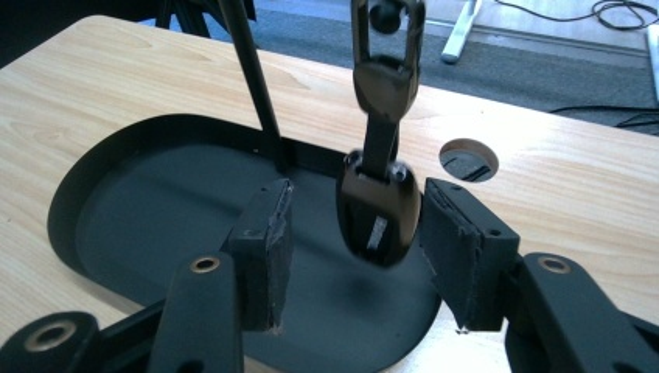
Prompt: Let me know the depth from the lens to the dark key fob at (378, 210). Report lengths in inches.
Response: Looks like 6.5 inches.

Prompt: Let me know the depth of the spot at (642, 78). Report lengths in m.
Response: Roughly 1.259 meters.

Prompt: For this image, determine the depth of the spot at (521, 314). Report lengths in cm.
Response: 6.7 centimeters, roughly.

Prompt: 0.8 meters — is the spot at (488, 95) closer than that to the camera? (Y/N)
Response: N

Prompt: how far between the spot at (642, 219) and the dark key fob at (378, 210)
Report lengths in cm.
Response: Close to 22.8 centimeters.

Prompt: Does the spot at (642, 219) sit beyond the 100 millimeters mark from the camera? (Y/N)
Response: Y

